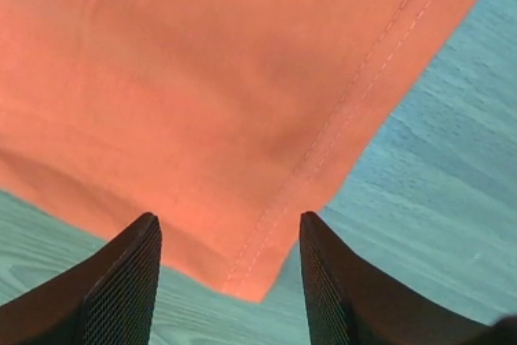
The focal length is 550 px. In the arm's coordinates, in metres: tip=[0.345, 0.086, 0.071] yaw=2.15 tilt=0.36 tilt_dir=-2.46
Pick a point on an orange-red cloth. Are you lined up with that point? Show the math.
Orange-red cloth: pixel (121, 18)
Where the gripper would land: (238, 138)
Error right in the picture: about -0.035 m
Error up in the picture: about 0.043 m
Picture right, in the arm's axes = (cos(yaw), sin(yaw)) = (cos(2.15), sin(2.15)) = (-0.547, 0.837)
Picture up, in the arm's axes = (-sin(yaw), cos(yaw)) = (-0.837, -0.547)
Move = error right * picture right + error up * picture up = -0.035 * (-0.547, 0.837) + 0.043 * (-0.837, -0.547) = (-0.017, -0.053) m
Target = tip + move = (0.345, 0.086) + (-0.017, -0.053) = (0.328, 0.033) m
Length of the move = sqrt((-0.017)^2 + (-0.053)^2) = 0.056 m
Lined up (within 0.02 m)? 0.056 >= 0.02, so no
